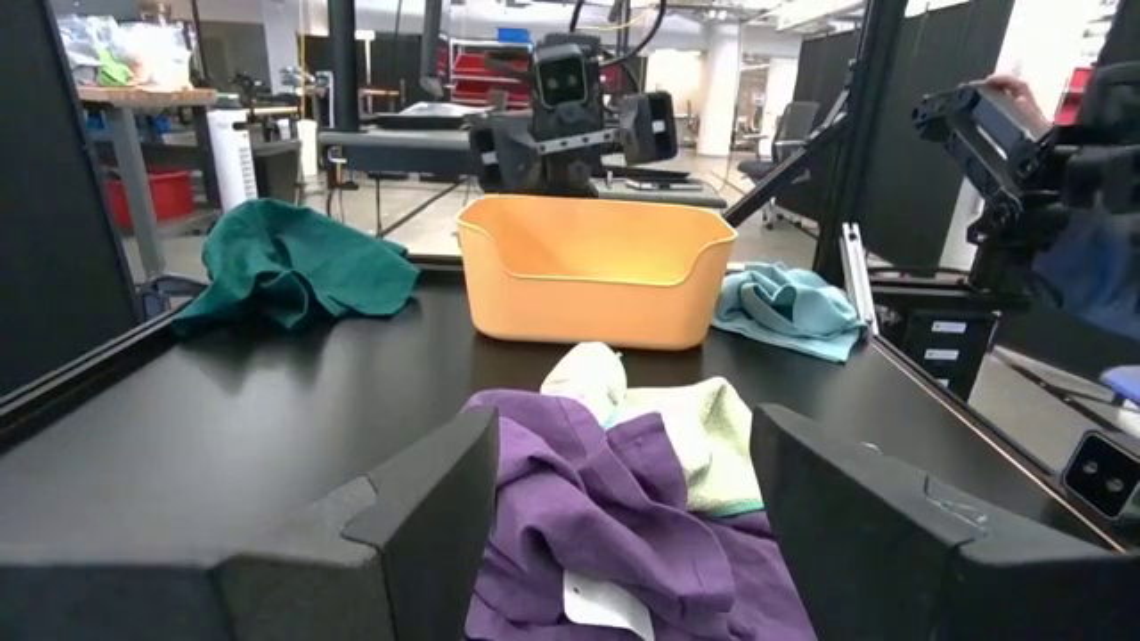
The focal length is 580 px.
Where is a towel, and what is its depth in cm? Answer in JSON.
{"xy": [282, 246], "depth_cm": 66.8}
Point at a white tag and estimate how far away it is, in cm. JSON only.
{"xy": [599, 604], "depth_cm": 25.8}
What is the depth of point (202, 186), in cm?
306.5
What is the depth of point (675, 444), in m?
0.333
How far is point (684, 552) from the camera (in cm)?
26.9
